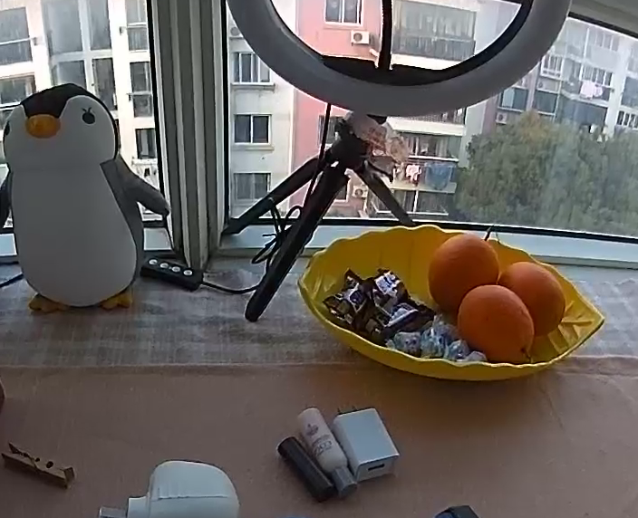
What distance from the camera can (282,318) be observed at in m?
0.530

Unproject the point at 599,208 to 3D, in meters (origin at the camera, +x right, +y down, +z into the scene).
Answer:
(0.397, -0.082, 0.717)

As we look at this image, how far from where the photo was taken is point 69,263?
18.75 inches

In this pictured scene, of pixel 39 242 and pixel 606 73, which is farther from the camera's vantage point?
pixel 606 73

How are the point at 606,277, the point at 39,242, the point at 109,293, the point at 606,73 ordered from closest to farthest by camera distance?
1. the point at 39,242
2. the point at 109,293
3. the point at 606,73
4. the point at 606,277

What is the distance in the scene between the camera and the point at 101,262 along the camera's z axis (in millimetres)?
486

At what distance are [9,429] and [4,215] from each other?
21.2cm

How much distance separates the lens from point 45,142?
1.401ft

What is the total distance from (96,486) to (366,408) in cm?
20.6

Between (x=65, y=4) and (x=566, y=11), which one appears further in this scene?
(x=65, y=4)

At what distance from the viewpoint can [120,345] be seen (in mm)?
473

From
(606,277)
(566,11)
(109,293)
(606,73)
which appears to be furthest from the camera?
(606,277)

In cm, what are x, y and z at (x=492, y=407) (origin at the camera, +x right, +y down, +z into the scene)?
(15.4, 12.0, 45.7)

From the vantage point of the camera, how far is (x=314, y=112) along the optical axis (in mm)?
588

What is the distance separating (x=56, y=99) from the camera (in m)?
0.429

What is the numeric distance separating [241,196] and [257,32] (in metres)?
0.255

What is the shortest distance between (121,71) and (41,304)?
0.253 m

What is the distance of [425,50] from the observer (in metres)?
0.574

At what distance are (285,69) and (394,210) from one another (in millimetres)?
230

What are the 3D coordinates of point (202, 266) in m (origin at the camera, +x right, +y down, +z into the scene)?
(-0.123, 0.008, 0.586)

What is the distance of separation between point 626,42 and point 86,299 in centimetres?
70.4

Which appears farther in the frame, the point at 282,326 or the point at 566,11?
the point at 282,326

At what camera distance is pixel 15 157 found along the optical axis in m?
0.435
